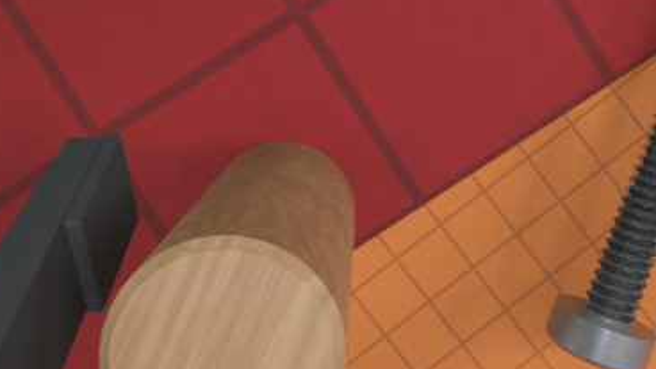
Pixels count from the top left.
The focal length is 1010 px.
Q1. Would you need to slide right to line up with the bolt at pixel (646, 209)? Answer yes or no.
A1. Yes

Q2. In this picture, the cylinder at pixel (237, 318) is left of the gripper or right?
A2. Left

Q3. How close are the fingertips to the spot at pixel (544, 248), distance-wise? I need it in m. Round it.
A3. 0.06 m

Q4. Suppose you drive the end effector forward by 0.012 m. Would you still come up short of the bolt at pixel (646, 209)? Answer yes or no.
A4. Yes

